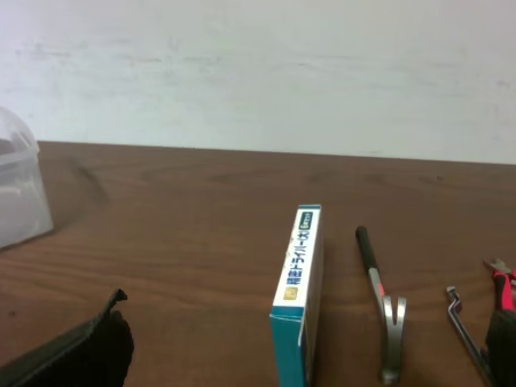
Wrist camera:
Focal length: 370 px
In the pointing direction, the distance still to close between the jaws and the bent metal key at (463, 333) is 0.164 metres.
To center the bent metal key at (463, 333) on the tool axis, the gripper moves 0.131 metres right and 0.154 metres down.
